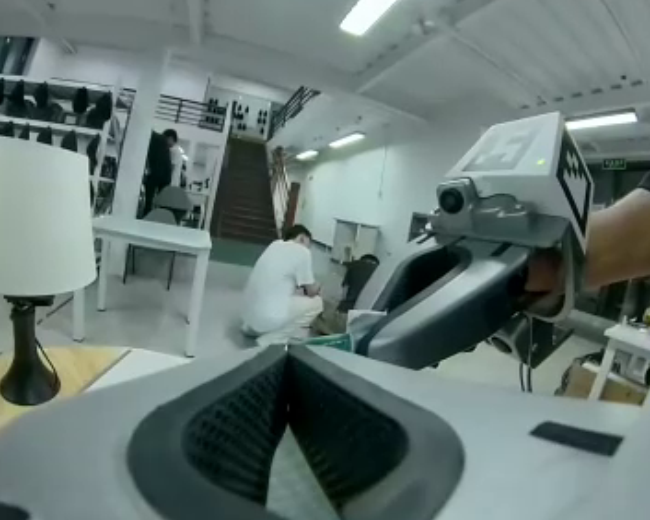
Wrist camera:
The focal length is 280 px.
Query: How far off is the surface at [514, 56] from whoever took this picture?
Result: 6.8 ft
Query: What's the distance from my viewpoint to the surface at [297, 148]?
Result: 15.7 ft
Query: Tell me if the surface at [422, 177] is nearer to the camera than 20 ft. Answer yes or no.
Result: yes
Query: distance camera the surface at [229, 279]
Result: 11.3 ft
